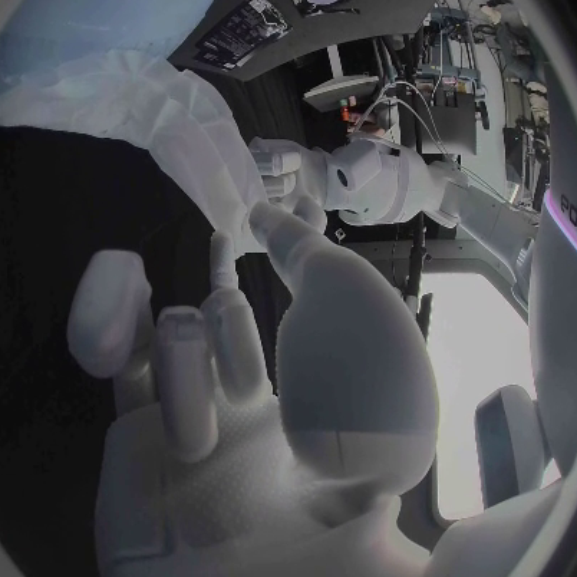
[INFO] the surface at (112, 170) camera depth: 379 millimeters.
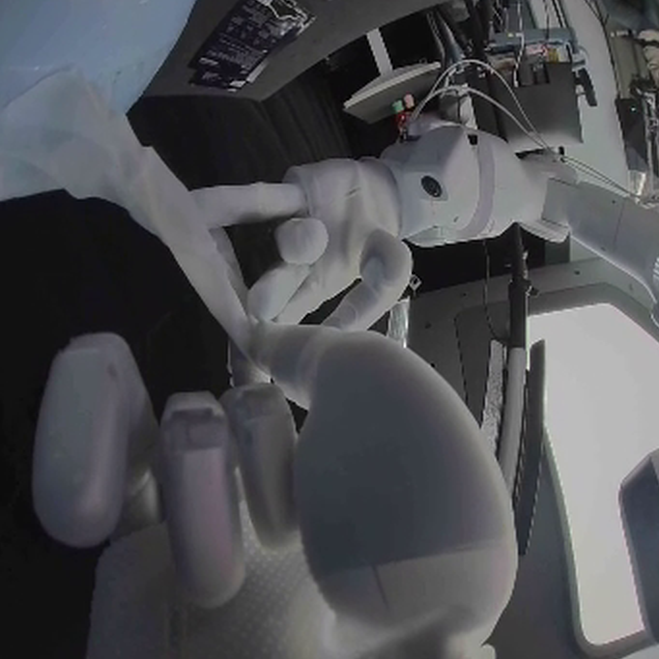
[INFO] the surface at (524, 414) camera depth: 447 millimeters.
